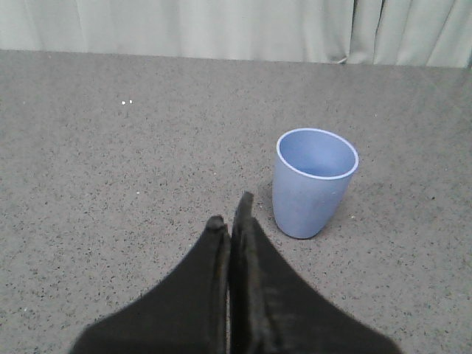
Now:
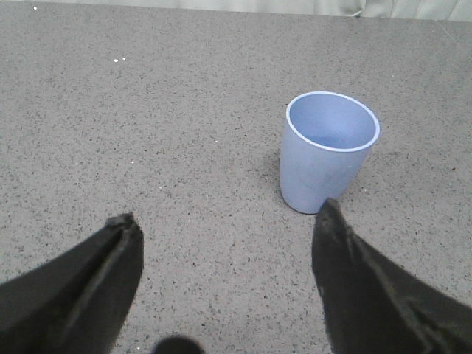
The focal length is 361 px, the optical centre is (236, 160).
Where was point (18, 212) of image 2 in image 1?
[33, 238]
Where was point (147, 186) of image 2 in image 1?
[151, 214]
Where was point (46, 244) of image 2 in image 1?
[58, 267]
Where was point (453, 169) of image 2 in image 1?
[433, 198]
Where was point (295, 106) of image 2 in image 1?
[284, 141]
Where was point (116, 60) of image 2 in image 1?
[123, 103]
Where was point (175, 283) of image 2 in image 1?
hidden
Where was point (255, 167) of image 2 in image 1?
hidden
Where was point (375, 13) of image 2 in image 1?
[359, 60]
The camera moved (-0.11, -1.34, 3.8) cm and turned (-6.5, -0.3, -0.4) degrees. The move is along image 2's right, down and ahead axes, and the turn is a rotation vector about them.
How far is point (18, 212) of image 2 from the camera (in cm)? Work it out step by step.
Same point in image 1: (33, 238)
Lens distortion: small
Corrected for the turn = (33, 238) rotated by (6.5, 0.3, 0.4) degrees = (39, 194)
Parallax in x = 39 − 18 = 21 px
Pixels from centre = 39 − 236 = -197 px
Depth = (focal length × move right − pixels from centre × move ahead) ÷ parallax = (361 × (-0.11) − (-197) × 3.8) ÷ 21 = (-39.71 − (-748.6)) ÷ 21 = 708.89 ÷ 21 = 33.8 cm
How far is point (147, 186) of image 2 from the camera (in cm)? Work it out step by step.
Same point in image 1: (151, 214)
Lens distortion: small
Corrected for the turn = (151, 214) rotated by (6.5, 0.3, 0.4) degrees = (154, 172)
Parallax in y = 172 − 186 = -14 px
Pixels from centre = 172 − 160 = 12 px
Depth = (focal length × move down − pixels from centre × move ahead) ÷ parallax = (361 × (-1.34) − 12 × 3.8) ÷ (-14) = (-483.74 − 45.6) ÷ (-14) = -529.34 ÷ (-14) = 37.8 cm
